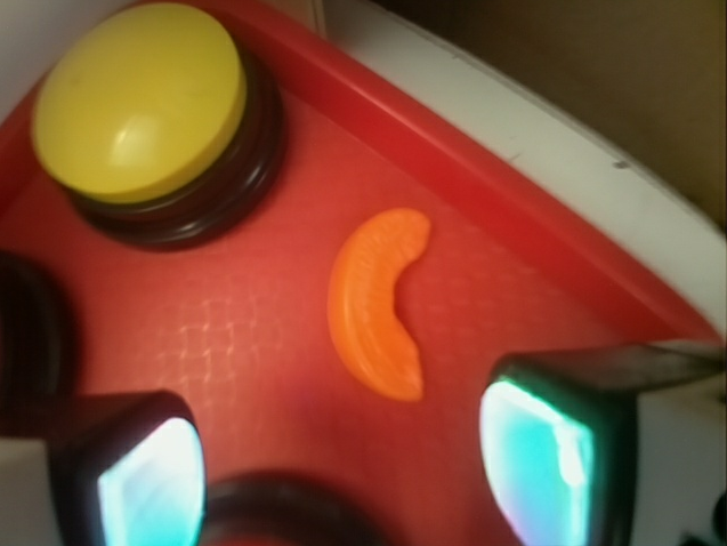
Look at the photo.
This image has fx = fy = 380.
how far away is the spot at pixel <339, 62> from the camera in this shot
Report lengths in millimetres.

130mm

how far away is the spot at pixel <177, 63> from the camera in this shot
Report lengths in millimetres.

112mm

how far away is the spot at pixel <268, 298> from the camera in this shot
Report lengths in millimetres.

132mm

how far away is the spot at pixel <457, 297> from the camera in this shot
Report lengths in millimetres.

132mm

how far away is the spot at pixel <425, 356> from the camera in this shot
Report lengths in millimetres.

128mm

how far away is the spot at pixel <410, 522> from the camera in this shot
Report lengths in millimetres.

117mm

